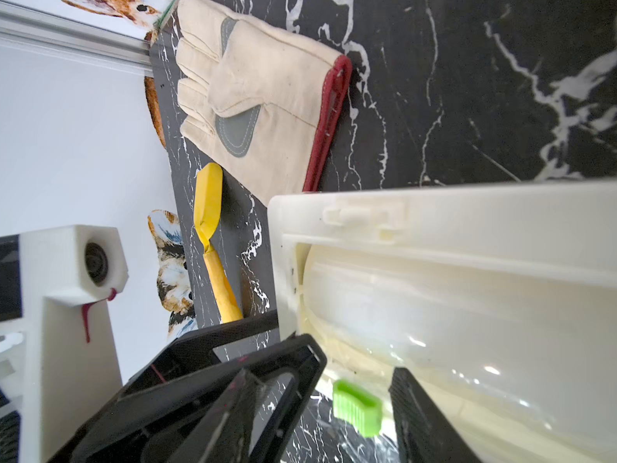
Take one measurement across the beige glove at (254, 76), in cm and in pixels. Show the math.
Real span ≈ 14.4 cm
Opposite edges: (222, 166), (273, 27)
Span in pixels = √((273 − 222)² + (166 − 27)²) = 148 px
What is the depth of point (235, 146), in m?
0.267
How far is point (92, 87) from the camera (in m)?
0.408
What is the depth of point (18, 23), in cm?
35.2
